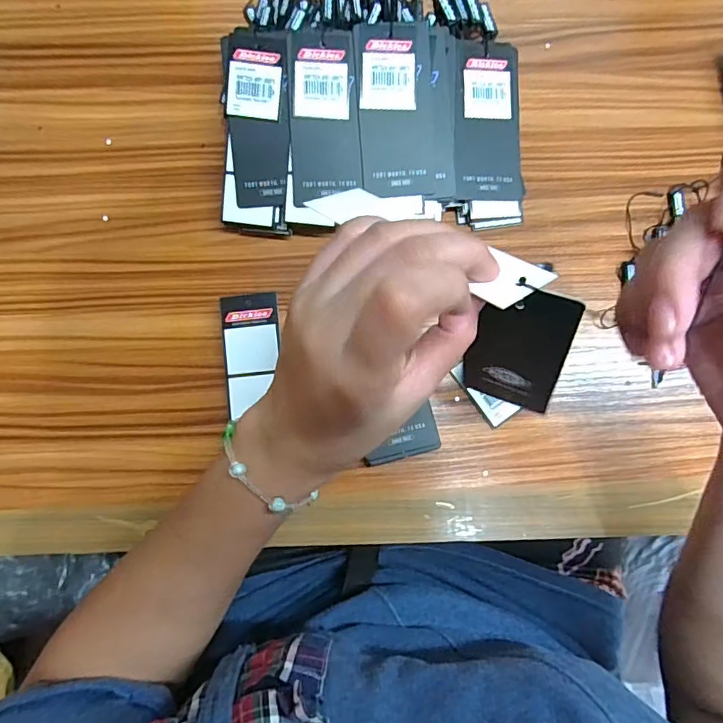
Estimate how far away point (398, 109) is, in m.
0.325
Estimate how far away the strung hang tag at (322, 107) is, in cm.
32.6
